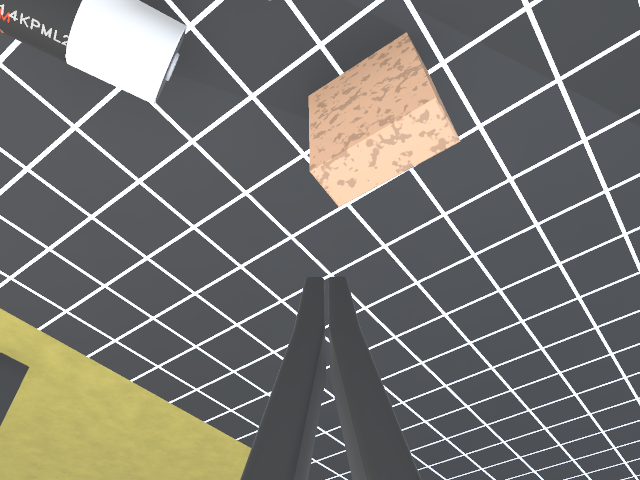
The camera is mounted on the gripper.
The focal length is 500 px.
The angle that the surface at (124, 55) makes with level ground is 12°.
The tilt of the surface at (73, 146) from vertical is 90°.
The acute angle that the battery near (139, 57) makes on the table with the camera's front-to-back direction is 58°.
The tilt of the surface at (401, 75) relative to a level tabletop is 90°.
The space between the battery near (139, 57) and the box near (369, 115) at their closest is 56 mm.
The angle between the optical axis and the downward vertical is 41°.
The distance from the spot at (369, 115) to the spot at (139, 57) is 85 mm.
